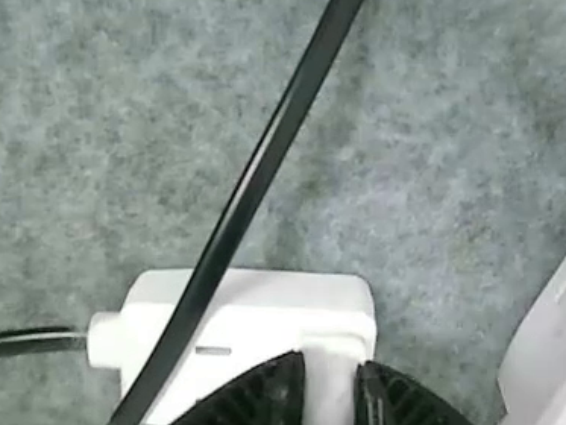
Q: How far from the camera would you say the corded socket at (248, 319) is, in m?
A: Approx. 0.129m
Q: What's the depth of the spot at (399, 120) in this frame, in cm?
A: Approx. 13.0cm
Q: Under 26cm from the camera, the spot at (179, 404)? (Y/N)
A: Y
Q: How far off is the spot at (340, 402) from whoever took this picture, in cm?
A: Approx. 11.9cm
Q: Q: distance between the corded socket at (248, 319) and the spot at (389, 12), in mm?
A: Approx. 62mm
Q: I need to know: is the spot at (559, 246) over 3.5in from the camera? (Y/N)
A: Y
